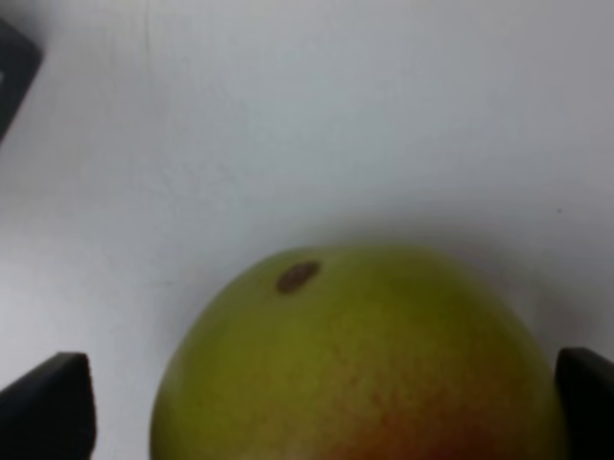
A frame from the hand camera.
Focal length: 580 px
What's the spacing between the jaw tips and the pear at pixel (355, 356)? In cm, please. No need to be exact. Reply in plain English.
4 cm in a straight line.

